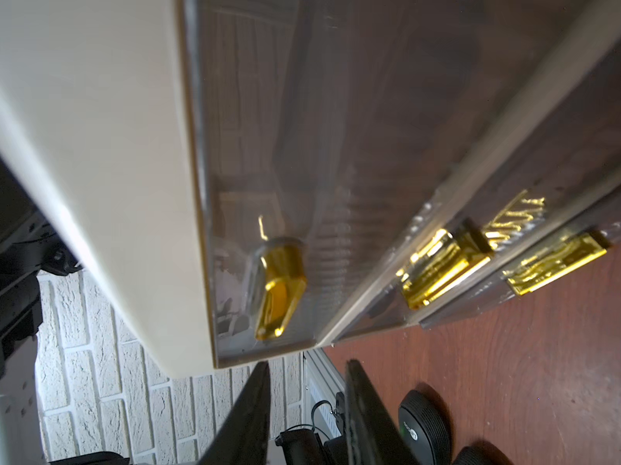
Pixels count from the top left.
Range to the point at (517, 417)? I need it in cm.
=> Depth: 21 cm.
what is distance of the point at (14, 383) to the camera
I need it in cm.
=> Approximately 21 cm.
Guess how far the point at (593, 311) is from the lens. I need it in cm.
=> It's 16 cm away.
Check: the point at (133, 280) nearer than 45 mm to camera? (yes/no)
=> No
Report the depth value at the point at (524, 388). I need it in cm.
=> It's about 20 cm away.
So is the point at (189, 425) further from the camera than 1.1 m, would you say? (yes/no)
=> No
